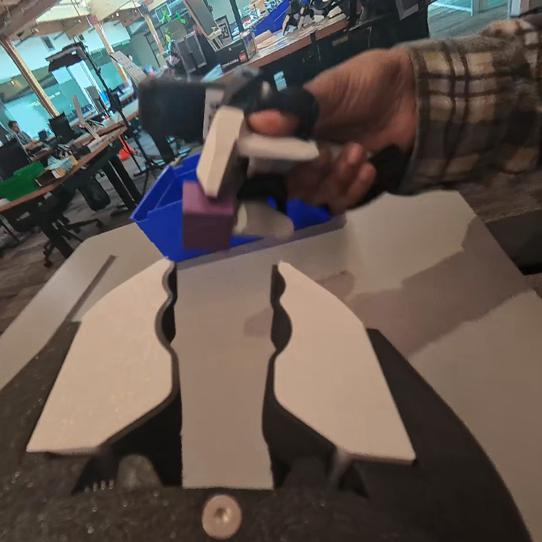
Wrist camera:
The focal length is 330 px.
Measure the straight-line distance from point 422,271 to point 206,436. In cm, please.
26.2 cm
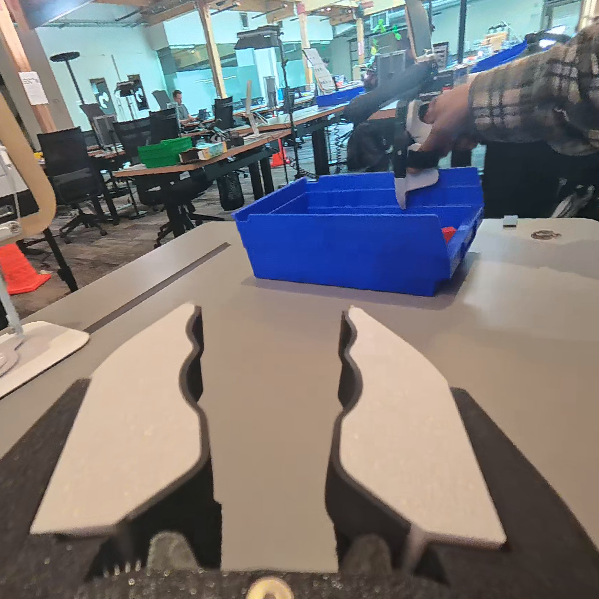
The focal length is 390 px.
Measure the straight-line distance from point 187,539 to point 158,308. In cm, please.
38.0 cm
